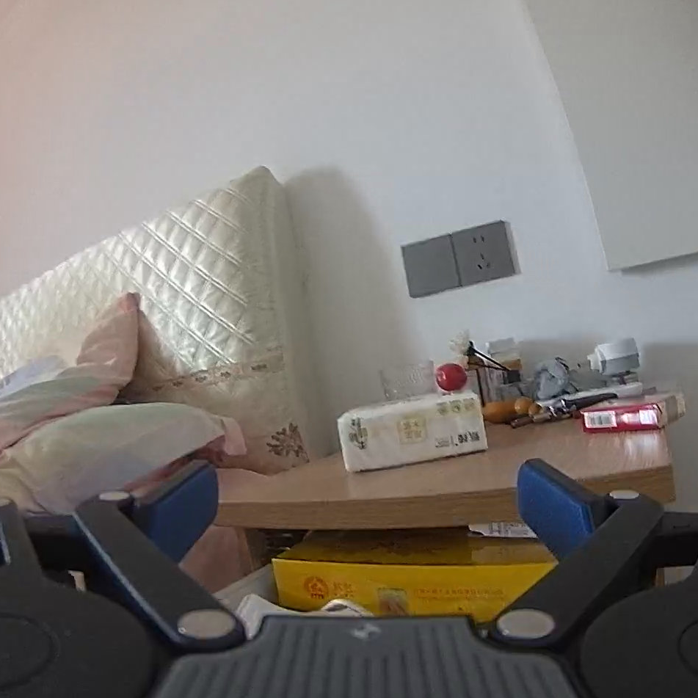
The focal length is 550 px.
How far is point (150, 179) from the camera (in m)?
1.118
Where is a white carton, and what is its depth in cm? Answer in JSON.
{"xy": [438, 424], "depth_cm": 49.4}
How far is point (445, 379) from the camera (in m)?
0.546
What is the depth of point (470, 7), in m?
0.803
